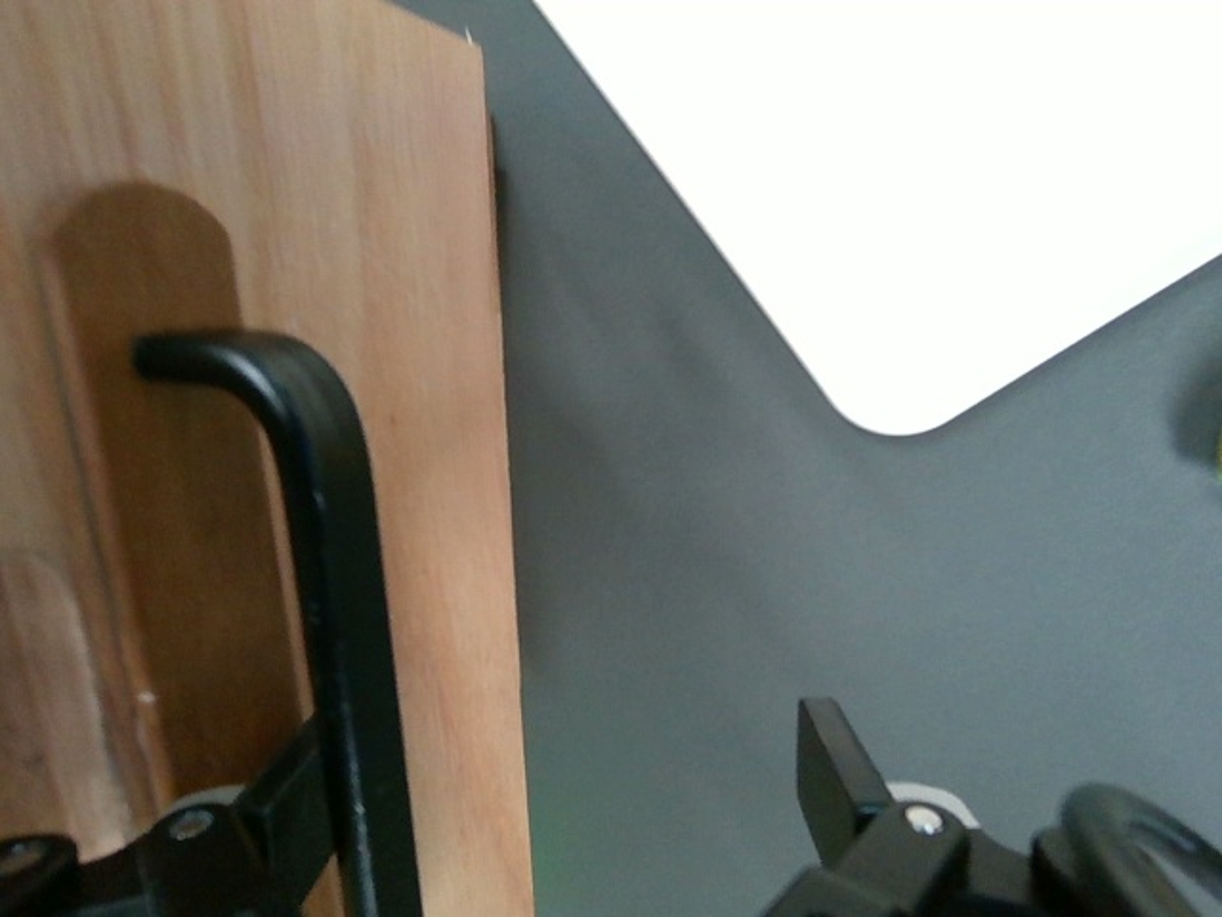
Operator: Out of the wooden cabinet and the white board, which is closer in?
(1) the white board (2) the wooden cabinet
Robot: (2) the wooden cabinet
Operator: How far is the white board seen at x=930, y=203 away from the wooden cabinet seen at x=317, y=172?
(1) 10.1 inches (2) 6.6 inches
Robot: (1) 10.1 inches
